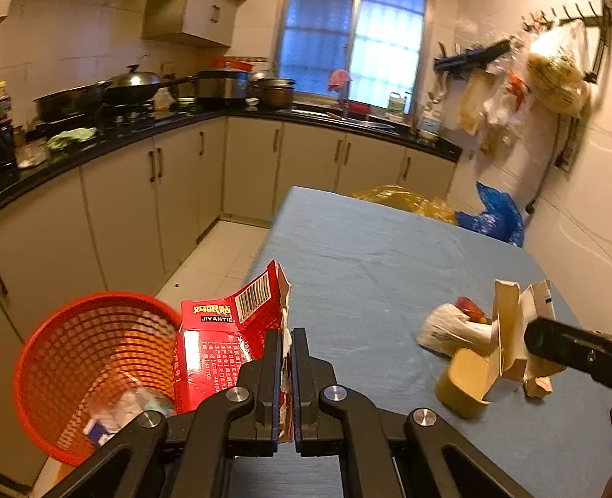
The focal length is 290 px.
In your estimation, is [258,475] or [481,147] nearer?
[258,475]

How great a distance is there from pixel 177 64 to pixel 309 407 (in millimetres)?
2247

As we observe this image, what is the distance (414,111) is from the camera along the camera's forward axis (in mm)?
1873

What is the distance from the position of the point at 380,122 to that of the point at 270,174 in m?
0.874

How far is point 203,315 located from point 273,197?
5.583ft

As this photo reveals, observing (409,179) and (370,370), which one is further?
(409,179)

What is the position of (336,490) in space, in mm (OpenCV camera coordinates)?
(27, 178, 155)

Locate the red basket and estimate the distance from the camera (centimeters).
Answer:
(70, 371), 23.0 centimeters

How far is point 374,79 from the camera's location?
1.931 m

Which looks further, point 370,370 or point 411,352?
point 411,352

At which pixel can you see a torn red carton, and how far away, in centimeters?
(222, 349), 13.2 centimeters

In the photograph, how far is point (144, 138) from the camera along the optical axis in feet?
2.810

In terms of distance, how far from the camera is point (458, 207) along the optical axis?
1435mm

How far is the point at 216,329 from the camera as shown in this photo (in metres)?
0.139

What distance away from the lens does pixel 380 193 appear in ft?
3.722

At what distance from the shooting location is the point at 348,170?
1640 mm

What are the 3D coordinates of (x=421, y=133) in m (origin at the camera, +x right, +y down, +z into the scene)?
(0.801, -0.800, 1.745)

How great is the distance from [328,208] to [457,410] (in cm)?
44.9

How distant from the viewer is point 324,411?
0.235ft
